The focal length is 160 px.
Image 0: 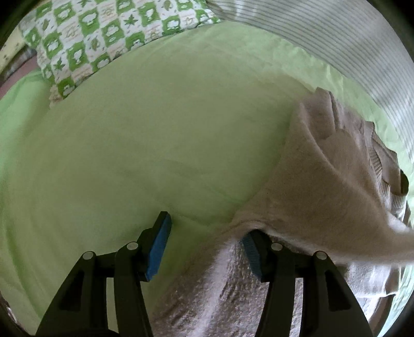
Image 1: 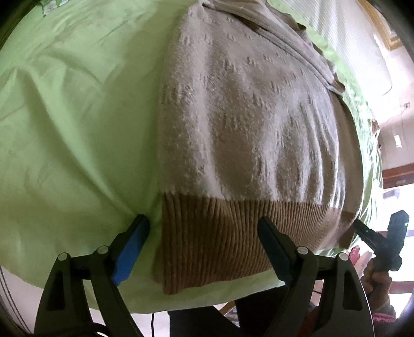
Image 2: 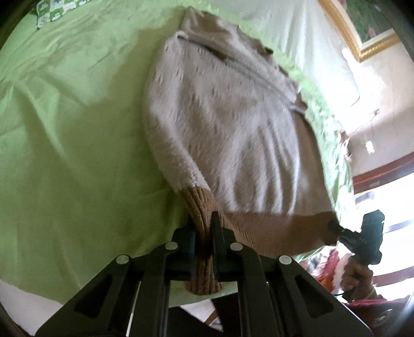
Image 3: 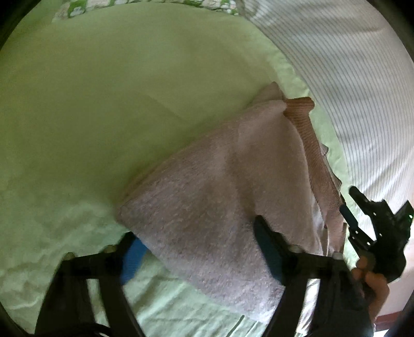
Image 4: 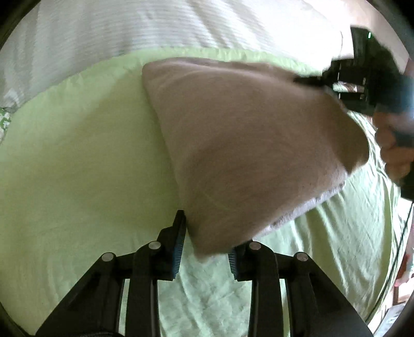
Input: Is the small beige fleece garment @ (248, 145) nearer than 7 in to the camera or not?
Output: Yes
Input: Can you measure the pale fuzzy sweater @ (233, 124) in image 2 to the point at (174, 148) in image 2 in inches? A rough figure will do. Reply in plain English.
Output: Straight line: 5 in.
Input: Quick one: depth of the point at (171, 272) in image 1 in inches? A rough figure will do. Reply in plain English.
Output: Estimated at 4 in.
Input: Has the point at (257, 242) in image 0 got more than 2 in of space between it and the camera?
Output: Yes
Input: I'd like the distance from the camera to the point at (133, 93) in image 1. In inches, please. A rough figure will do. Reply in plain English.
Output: It's about 5 in away.
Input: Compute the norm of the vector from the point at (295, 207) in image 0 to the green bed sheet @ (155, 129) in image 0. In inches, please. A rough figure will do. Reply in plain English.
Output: It comes to 6 in.
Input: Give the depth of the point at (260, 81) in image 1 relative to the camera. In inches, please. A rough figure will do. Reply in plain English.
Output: The depth is 7 in.
